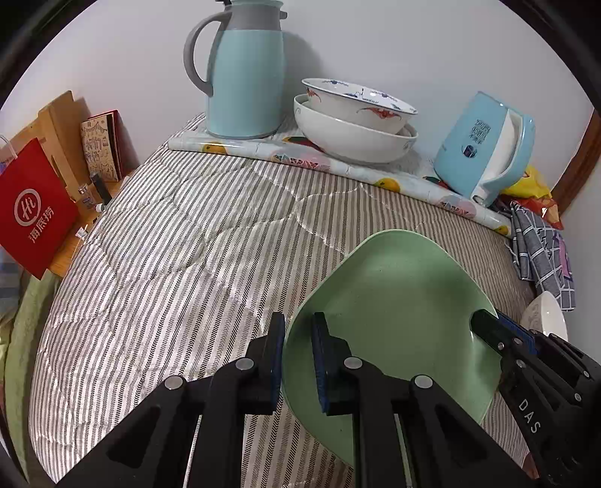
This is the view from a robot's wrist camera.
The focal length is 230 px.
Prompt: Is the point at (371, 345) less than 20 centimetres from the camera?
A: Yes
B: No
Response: A

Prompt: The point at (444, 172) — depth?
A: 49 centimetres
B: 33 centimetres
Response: B

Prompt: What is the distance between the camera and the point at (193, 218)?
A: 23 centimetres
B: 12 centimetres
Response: A

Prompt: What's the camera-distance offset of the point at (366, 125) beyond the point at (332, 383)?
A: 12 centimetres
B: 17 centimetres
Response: B

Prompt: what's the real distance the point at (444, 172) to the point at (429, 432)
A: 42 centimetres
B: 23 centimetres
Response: A

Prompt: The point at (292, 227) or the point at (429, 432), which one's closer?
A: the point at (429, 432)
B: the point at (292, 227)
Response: A

